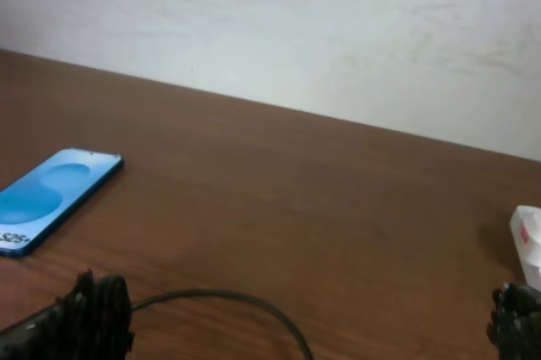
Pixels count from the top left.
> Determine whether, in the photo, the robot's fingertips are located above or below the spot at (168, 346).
above
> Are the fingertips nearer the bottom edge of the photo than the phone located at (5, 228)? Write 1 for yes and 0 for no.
1
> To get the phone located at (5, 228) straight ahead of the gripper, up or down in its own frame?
down
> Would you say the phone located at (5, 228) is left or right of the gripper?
left
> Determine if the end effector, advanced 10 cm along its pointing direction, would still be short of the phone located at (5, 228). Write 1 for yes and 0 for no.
1
